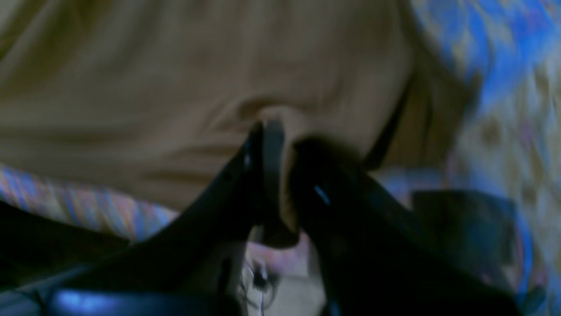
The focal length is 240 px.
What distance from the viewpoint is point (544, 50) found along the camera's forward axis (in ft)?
0.364

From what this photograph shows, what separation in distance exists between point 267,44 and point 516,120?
5.35 inches

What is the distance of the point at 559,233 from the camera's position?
4.11 inches

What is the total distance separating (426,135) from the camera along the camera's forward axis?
4.89 inches

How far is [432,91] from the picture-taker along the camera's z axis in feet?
0.404

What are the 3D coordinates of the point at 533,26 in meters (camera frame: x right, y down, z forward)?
(0.121, -0.063, 0.112)

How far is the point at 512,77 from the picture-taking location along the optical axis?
0.385ft

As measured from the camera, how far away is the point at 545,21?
0.109 m

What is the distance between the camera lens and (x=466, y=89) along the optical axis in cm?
12.0

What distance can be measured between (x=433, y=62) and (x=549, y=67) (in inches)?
1.95

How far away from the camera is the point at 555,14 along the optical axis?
107 mm

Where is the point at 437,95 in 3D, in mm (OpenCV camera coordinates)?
(80, -32, 123)

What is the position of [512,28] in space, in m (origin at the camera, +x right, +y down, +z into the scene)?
(0.115, -0.064, 0.117)

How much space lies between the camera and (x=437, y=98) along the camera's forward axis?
0.403 feet

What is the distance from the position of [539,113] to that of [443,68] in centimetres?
4.6
